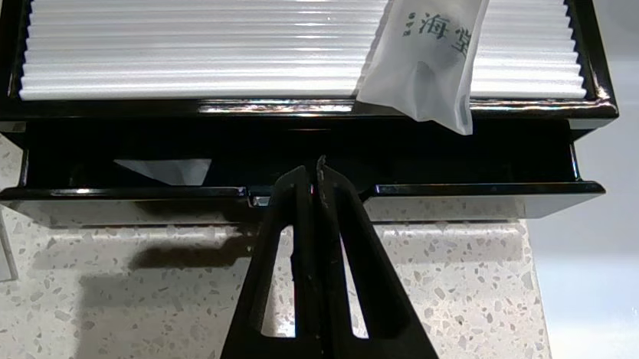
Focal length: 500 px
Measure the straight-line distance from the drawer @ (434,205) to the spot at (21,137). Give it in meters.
The distance separating the drawer @ (434,205) and the spot at (21,137) is roughly 0.153m.
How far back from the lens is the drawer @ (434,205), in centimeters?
The drawer @ (434,205) has a depth from the camera of 19.4cm.
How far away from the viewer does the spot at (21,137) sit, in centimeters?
From the viewpoint of this photo, the spot at (21,137) is 16.7cm away.
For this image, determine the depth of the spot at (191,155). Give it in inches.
From the viewpoint of this photo, the spot at (191,155) is 8.1in away.
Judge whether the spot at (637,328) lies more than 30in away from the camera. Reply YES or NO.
NO.
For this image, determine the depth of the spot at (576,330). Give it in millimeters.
From the lens, the spot at (576,330) is about 369mm away.
